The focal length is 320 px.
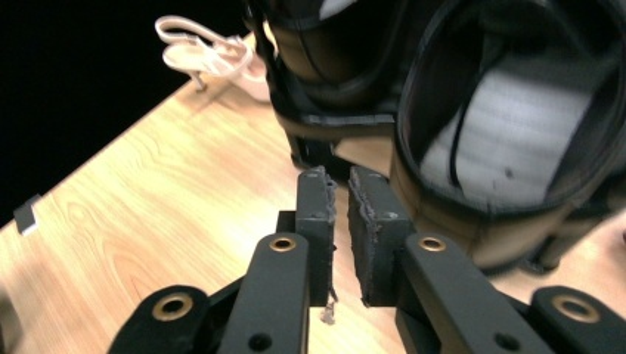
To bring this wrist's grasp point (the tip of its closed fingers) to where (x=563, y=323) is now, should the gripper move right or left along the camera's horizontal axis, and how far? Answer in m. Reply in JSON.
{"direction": "right", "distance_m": 0.031}

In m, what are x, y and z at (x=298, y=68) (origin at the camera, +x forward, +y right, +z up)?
(0.212, -0.008, 0.073)

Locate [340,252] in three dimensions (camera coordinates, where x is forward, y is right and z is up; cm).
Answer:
(30.3, 2.7, -7.1)

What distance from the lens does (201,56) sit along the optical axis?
0.437 meters

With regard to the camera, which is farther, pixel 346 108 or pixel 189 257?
pixel 189 257

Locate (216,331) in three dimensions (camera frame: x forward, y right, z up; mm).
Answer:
(61, -18, -29)

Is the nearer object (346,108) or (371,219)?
(371,219)

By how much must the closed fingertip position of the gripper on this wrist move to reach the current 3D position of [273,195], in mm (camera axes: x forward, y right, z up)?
(244, -51, -11)

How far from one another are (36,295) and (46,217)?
10.8 cm

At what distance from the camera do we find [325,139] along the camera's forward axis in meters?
0.263

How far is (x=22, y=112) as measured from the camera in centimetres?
58.6

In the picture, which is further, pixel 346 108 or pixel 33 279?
pixel 33 279

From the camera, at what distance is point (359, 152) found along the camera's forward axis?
0.368 m

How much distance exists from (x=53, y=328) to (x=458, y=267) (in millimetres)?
403

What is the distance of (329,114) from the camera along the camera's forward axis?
0.256m

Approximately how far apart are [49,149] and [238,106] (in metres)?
0.428

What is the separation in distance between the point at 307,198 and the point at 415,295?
0.037 m

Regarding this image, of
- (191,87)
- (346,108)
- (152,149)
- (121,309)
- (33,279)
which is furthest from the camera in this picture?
(191,87)

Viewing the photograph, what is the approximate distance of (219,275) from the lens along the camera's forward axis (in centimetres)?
31.4

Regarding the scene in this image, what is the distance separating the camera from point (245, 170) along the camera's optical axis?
0.386 m

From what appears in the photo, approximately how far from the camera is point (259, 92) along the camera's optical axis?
432 millimetres

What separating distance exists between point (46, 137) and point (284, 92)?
22.79 inches

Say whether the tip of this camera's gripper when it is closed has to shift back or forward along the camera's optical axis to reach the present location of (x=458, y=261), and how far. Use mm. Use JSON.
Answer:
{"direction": "back", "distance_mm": 47}

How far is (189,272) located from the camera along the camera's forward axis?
0.322 metres

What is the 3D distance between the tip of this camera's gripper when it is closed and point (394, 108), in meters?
0.156

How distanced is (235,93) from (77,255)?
28.7 centimetres

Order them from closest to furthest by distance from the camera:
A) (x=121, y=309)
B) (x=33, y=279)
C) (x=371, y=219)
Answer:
(x=371, y=219)
(x=121, y=309)
(x=33, y=279)
